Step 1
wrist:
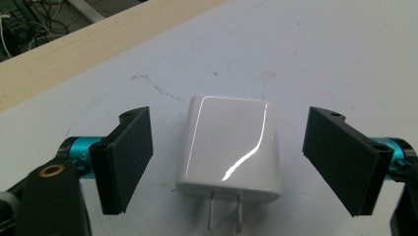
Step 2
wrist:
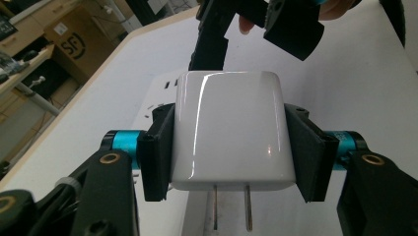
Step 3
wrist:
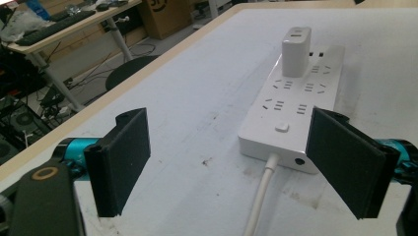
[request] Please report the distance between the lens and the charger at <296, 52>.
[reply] 27cm
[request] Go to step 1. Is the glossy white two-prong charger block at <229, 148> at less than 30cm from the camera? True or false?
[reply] true
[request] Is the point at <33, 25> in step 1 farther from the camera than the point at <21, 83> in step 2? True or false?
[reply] false
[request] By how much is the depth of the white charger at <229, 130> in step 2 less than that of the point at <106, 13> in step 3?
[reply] 131cm
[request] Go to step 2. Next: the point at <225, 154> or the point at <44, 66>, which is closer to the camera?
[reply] the point at <225, 154>
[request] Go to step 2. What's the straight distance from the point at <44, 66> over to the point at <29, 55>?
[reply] 164cm
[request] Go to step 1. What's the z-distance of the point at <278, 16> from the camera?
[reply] 20cm
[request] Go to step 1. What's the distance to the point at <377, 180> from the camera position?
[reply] 6cm
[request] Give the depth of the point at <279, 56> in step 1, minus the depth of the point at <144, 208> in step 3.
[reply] -5cm
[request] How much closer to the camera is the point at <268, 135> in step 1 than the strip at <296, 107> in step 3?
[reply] 14cm
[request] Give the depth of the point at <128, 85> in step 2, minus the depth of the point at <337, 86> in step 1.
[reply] 25cm
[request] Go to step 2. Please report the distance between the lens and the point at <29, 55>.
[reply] 143cm
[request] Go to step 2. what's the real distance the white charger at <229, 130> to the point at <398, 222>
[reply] 6cm
